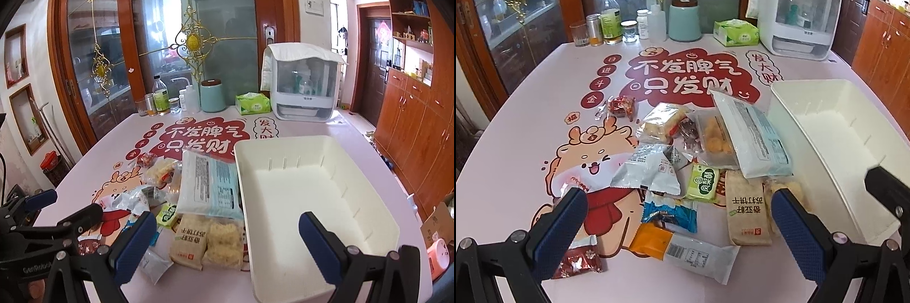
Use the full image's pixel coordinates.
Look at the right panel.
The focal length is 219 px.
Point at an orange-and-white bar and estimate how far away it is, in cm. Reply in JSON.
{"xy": [684, 248], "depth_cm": 23.4}
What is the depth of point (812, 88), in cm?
38.2
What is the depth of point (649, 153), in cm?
29.3
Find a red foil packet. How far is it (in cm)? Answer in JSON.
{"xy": [579, 259], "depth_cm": 22.5}
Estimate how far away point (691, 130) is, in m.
0.370
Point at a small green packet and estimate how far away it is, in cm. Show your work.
Location: (702, 183)
Edges: (688, 180), (716, 186)
Apparent size = √((716 − 688)² + (186 − 180)²) = 29 px
Real size ≈ 4.1 cm
Depth = focal length × real size ÷ apparent size = 219 × 4.1 ÷ 29 = 31.0 cm
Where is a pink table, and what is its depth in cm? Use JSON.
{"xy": [664, 300], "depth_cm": 20.1}
